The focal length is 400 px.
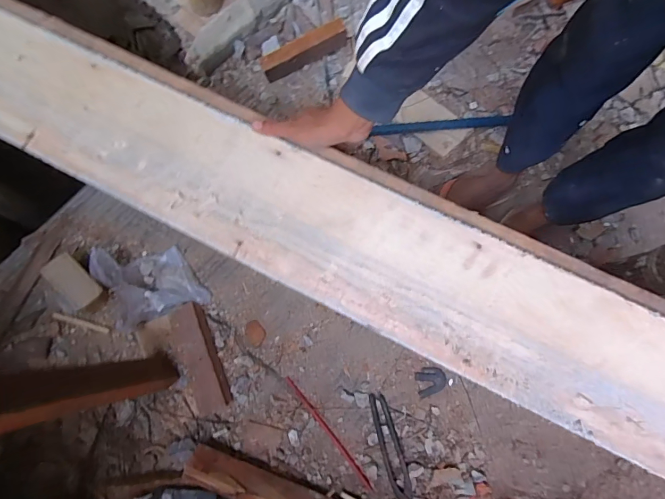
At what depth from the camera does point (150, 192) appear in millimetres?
468

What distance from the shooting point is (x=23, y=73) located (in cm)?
50.0

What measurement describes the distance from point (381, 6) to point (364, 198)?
0.622ft

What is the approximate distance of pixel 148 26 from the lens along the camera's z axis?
66.22 inches

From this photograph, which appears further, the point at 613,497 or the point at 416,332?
the point at 613,497

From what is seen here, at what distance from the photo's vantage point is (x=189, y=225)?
459mm

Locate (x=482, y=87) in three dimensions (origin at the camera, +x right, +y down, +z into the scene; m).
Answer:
(0.354, -0.381, 0.949)

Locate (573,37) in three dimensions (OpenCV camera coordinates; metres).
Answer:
(0.295, -0.259, 0.493)

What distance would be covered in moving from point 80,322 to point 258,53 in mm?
708

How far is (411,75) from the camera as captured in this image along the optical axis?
384mm

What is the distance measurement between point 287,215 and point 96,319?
0.593 m

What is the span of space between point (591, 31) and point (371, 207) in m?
0.329

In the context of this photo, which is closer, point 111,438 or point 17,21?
point 17,21

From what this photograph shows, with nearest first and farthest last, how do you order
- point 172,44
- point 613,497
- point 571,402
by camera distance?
point 571,402
point 613,497
point 172,44

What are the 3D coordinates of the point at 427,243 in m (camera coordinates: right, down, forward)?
(0.106, -0.007, 0.452)

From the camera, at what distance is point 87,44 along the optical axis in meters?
0.507

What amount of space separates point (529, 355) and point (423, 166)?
1.864ft

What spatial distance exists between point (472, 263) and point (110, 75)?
0.486 m

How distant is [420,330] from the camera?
43.3 centimetres

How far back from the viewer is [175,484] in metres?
0.728

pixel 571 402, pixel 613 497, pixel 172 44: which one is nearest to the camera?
pixel 571 402

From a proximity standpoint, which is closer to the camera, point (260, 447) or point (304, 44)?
point (260, 447)

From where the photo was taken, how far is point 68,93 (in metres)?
0.491
